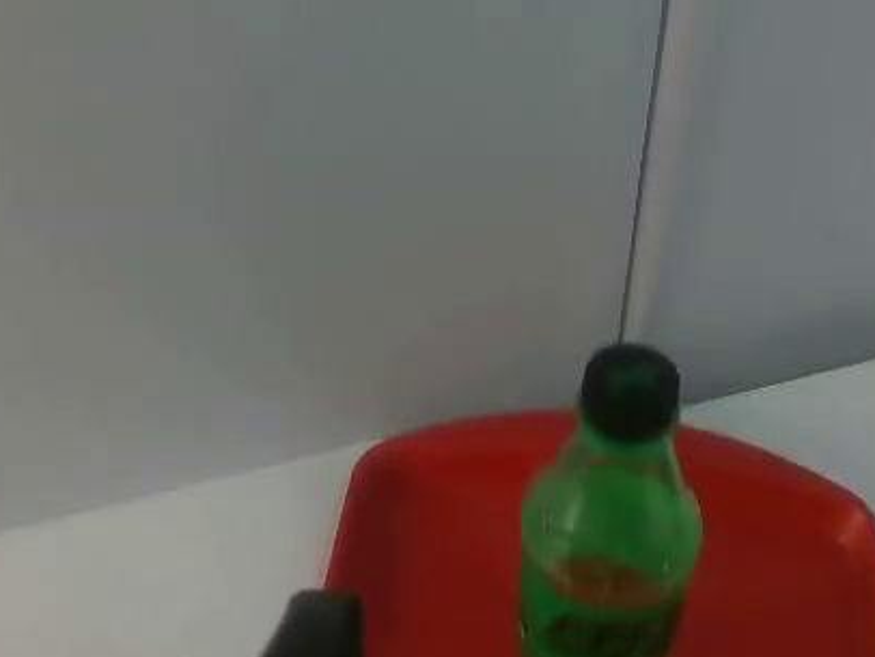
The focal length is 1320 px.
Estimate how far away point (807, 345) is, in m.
0.747
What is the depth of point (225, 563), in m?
0.639
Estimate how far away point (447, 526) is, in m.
0.648
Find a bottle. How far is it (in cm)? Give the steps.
Pixel: (610, 513)
Endpoints: (521, 561), (689, 570)
Apparent size = √((689 - 521)² + (570 - 561)²) = 168 px
Physical size ≈ 5.6 cm
Depth = focal length · physical size / apparent size = 1320 · 5.6 / 168 = 44.0 cm
